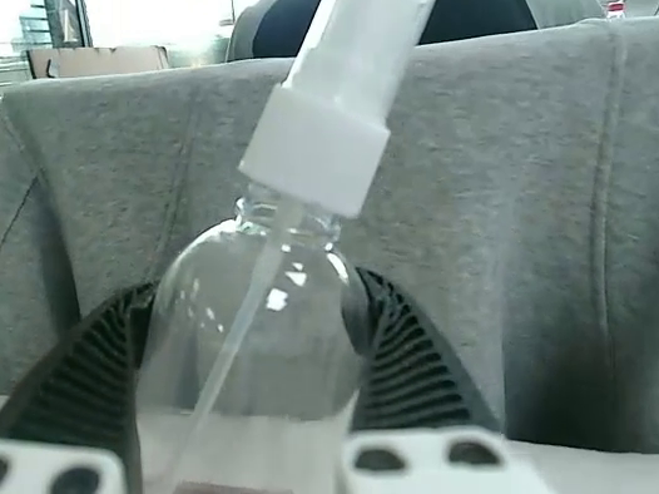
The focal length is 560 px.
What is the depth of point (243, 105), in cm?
28.5
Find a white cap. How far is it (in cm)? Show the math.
Location: (320, 137)
Edges: (297, 60), (393, 98)
Size in pixels = √((393 − 297)² + (98 − 60)²) = 103 px
Actual size ≈ 1.8 cm
Distance from the camera = focal length × actual size ÷ size in pixels = 560 × 1.8 ÷ 103 = 9.8 cm
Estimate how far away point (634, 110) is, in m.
0.243
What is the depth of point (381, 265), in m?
0.272
